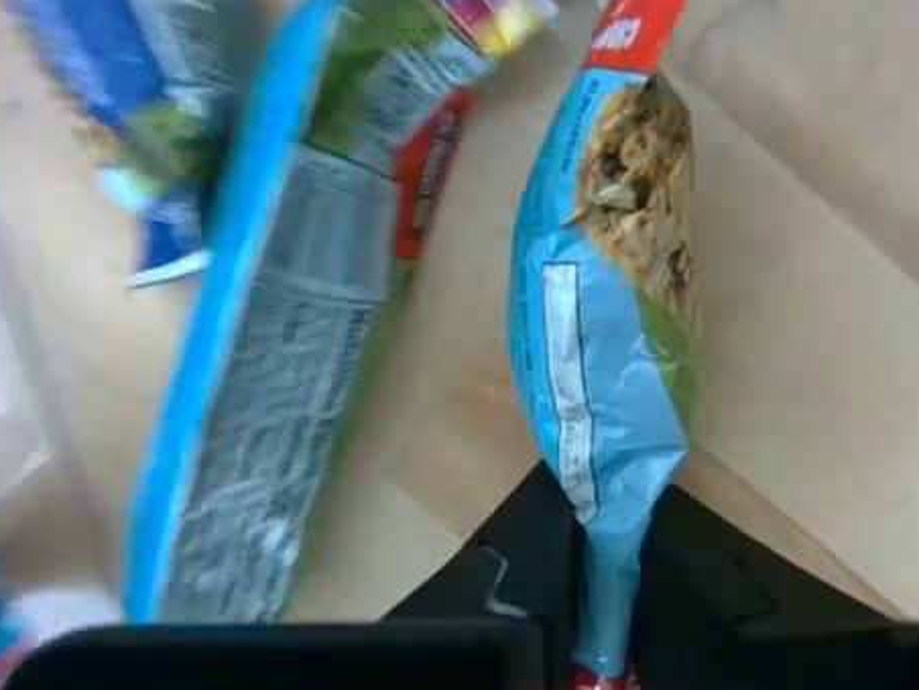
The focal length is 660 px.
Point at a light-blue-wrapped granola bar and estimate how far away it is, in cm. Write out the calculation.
Location: (619, 302)
Endpoints: (513, 362), (686, 362)
Span in the image = 686 − 513 = 173 px
Physical span ≈ 2.1 cm
Distance from the camera = focal length × physical span ÷ span in the image = 660 × 2.1 ÷ 173 = 8.0 cm
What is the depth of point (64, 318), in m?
0.12
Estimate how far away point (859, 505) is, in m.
0.11
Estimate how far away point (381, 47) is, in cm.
8.1
